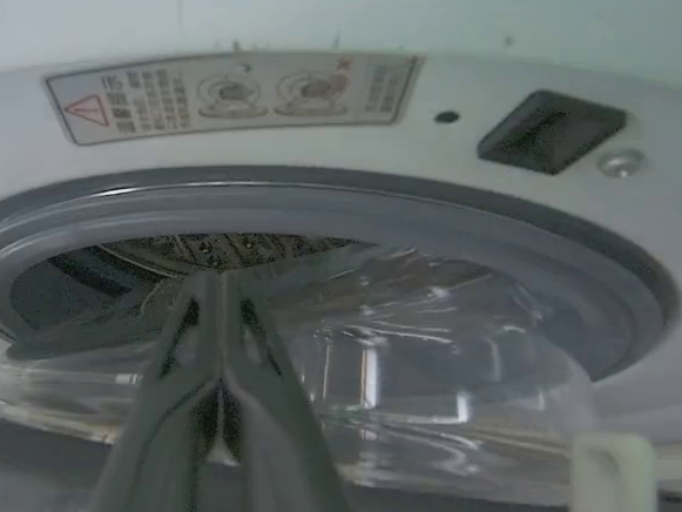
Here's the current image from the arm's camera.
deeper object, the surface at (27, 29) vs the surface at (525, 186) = surface at (525, 186)
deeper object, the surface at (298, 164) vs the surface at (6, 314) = surface at (6, 314)
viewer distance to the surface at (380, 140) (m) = 0.14
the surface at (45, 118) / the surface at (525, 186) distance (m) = 0.12
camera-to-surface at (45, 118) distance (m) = 0.12
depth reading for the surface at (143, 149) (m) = 0.14
